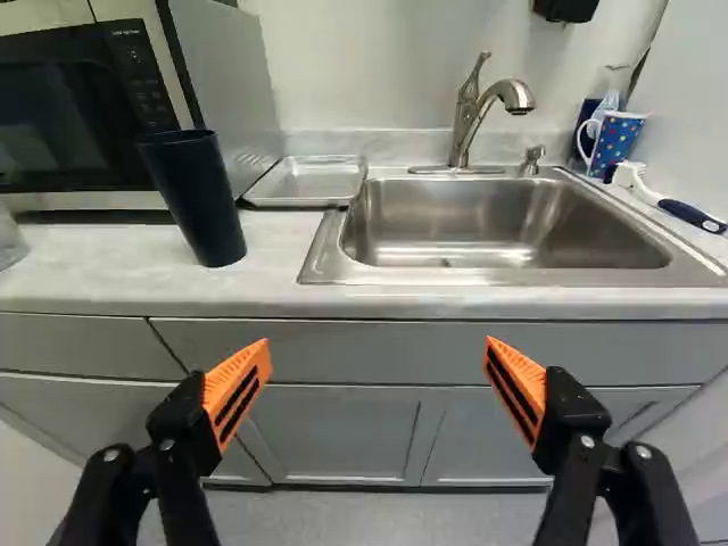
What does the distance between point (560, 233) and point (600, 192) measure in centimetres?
12.4

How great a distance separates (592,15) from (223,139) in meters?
0.803

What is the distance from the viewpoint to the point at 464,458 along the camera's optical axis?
0.681 meters

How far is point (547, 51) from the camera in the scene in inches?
26.13

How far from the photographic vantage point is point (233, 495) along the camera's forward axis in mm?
909

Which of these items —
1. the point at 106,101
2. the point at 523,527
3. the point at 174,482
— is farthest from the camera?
the point at 523,527

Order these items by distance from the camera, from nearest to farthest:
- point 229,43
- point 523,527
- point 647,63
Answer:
point 229,43 < point 647,63 < point 523,527

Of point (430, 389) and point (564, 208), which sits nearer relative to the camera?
point (430, 389)

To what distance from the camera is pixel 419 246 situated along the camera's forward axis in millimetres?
789

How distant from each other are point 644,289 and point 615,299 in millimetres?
50

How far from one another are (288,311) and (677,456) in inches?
35.36

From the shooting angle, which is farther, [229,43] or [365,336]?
[229,43]

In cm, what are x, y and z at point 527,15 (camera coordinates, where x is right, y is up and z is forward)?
(36.1, 63.7, 62.1)

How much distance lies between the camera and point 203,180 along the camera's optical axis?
1.072 ft

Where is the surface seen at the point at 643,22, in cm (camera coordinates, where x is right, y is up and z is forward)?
(65.2, 63.7, 61.1)

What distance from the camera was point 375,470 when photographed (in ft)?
2.423

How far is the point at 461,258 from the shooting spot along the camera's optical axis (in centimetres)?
77.5

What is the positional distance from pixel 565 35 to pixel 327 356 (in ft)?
3.045

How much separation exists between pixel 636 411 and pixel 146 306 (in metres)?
0.871

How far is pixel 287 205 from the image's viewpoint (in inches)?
21.90

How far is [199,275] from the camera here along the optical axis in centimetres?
38.8

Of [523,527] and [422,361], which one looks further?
[523,527]

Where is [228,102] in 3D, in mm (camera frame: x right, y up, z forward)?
(-262, 325, 481)
